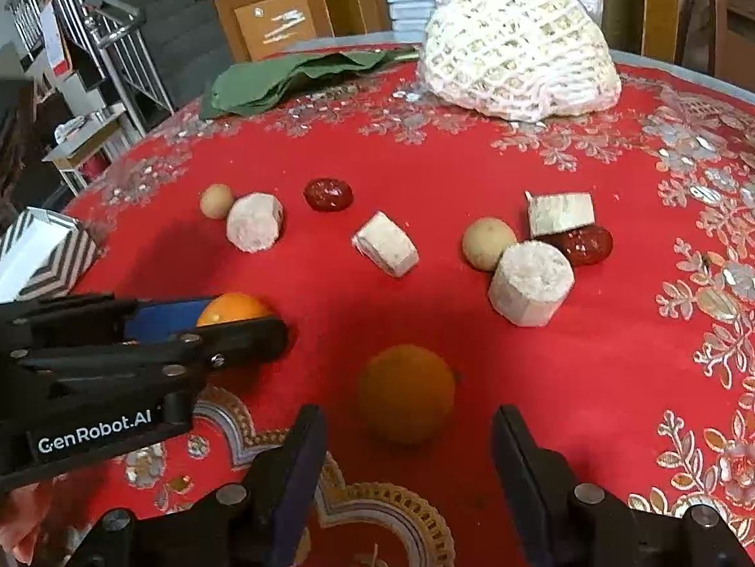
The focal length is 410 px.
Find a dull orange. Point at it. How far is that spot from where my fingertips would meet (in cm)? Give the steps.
Where the fingertips would meet: pixel (405, 424), depth ~ 12.9 cm
Dull orange: pixel (405, 402), depth ~ 12.6 cm
Forward = object depth - fingertip depth = 12.6 - 12.9 = -0.3 cm
Right of the fingertips ~ 0.0 cm
Down from the fingertips ~ -0.8 cm
Total distance = sqrt(forward**2 + right**2 + down**2) = sqrt((-0.3)**2 + 0.0**2 + (-0.8)**2) = 0.9 cm
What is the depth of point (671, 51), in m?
0.597
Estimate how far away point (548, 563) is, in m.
0.064
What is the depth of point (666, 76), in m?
0.311
